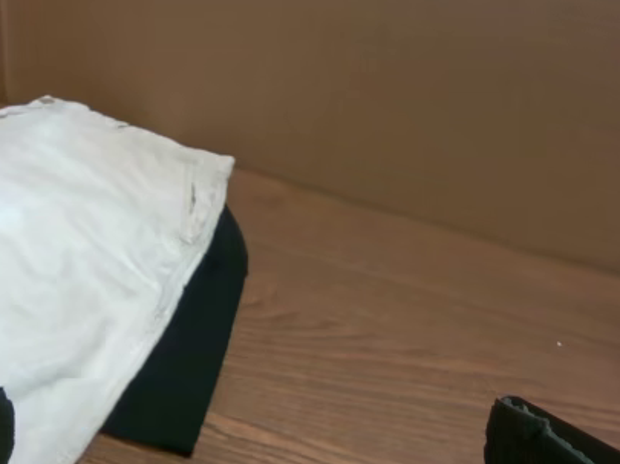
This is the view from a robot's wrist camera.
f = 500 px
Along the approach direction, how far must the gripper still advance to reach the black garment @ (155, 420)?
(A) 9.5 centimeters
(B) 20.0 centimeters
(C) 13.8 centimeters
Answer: C
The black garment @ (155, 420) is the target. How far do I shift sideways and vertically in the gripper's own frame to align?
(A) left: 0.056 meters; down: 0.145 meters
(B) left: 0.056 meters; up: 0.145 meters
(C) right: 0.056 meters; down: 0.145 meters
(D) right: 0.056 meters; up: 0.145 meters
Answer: A
